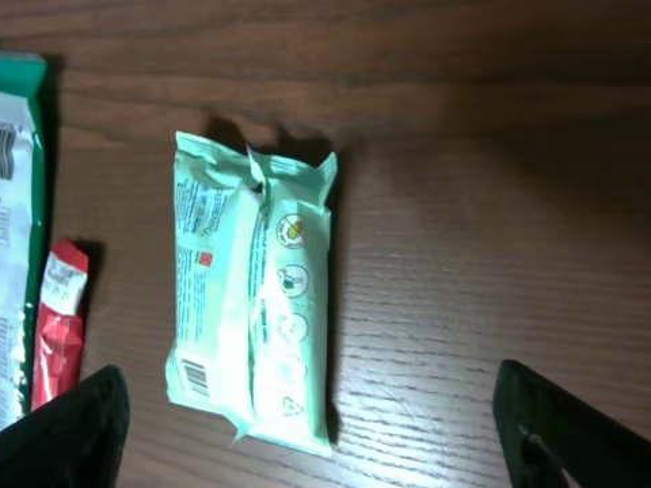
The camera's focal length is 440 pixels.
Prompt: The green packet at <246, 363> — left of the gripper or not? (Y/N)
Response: Y

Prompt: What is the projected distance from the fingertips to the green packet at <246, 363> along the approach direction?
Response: around 2.9 in

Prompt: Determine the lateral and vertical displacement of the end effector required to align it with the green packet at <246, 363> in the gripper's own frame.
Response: 1.0 in to the left, 2.0 in down

